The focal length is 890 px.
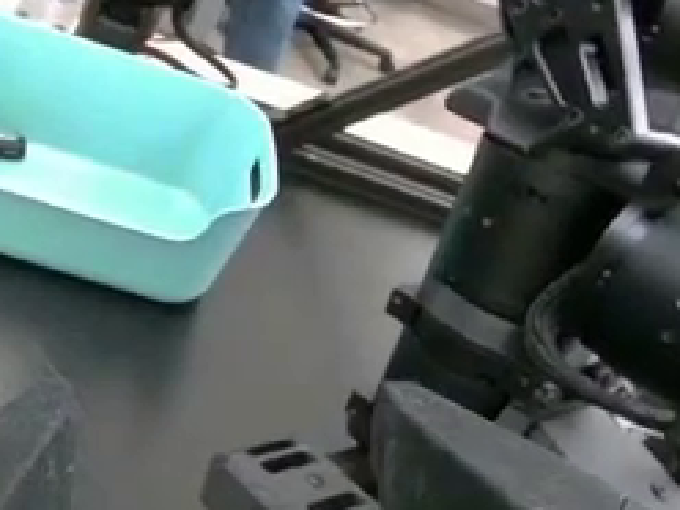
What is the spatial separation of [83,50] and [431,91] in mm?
326

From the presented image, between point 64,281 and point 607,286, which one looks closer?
point 607,286

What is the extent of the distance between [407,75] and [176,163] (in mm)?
256

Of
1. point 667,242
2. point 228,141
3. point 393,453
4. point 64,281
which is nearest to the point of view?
point 393,453

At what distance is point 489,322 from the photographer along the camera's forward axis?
293 millimetres

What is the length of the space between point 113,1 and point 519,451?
2.020ft

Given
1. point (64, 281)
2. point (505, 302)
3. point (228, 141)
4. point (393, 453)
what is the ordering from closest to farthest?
point (393, 453)
point (505, 302)
point (64, 281)
point (228, 141)

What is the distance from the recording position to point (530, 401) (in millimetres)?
289

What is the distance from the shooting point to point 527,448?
0.09 metres

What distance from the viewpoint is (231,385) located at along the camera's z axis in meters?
0.51

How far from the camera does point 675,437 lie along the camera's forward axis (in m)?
0.24

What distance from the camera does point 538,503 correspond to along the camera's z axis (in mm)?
78

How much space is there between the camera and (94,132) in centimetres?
62.0

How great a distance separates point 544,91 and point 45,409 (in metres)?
0.22

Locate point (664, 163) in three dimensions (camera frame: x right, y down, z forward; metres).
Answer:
(0.086, -0.025, 0.269)

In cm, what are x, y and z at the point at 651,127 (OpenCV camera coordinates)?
(8.2, -3.5, 26.6)

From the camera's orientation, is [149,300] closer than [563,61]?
No

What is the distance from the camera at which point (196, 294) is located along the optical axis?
55.3 cm

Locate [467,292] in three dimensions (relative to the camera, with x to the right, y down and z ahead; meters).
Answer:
(0.038, 0.012, 0.298)

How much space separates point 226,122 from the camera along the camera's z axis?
2.044 ft

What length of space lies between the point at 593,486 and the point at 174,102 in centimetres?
56.9

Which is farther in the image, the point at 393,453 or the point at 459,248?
the point at 459,248
